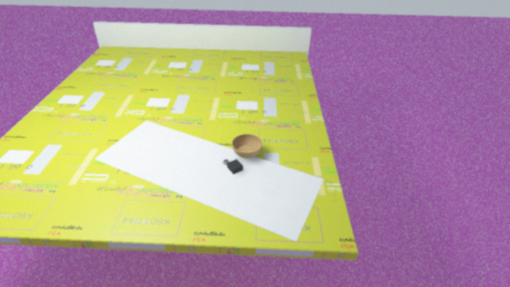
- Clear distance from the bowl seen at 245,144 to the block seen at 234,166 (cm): 1.3
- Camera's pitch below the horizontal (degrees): 38
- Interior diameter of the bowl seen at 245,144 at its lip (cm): 8.0
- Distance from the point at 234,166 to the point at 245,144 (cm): 10.9
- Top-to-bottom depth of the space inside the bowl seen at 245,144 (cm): 3.0
